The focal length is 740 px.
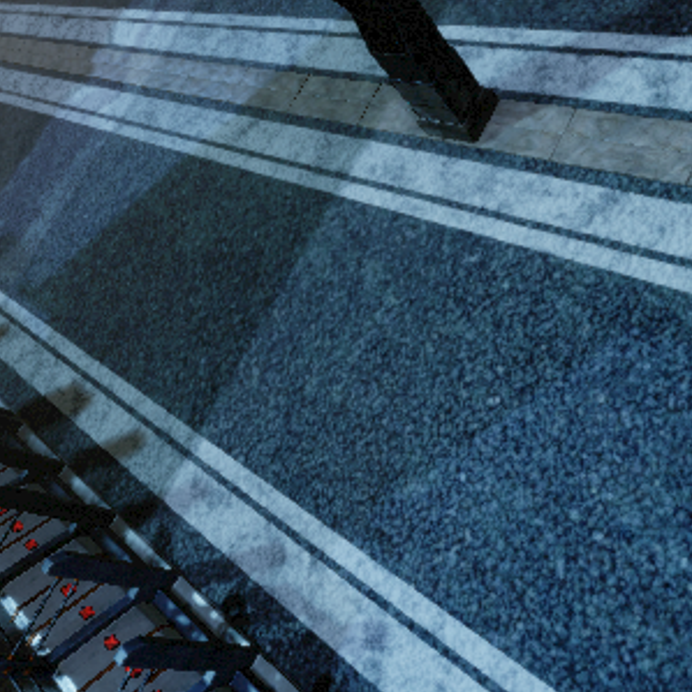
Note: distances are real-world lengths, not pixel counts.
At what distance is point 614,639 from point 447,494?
156 centimetres

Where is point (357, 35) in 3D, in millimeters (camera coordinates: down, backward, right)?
(-3733, -8626, 158)

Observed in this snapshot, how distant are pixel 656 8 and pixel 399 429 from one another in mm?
4383

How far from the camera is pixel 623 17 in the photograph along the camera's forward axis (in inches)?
252

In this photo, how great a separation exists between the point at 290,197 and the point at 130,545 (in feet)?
12.8

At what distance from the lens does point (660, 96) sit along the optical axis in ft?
19.3

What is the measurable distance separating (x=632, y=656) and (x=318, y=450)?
304 centimetres

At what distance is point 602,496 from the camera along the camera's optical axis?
501cm

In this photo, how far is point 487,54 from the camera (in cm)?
724

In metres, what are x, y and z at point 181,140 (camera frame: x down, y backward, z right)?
(-2.80, -9.99, -2.17)

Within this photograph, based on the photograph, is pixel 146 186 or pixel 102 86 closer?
pixel 146 186

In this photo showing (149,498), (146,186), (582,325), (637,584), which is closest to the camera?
(637,584)

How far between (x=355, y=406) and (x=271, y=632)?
1923mm

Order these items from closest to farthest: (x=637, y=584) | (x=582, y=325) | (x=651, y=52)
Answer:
(x=637, y=584)
(x=582, y=325)
(x=651, y=52)

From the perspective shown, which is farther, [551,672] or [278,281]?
[278,281]

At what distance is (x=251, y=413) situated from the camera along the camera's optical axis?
728 centimetres

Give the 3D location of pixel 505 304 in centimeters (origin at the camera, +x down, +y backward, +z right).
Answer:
(-36, -603, 134)

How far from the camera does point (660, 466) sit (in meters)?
4.85

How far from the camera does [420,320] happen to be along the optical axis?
6.49 m

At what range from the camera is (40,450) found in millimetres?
8996

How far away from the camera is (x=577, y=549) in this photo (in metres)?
5.00

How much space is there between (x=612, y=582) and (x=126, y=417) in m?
5.49

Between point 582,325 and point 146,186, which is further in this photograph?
point 146,186
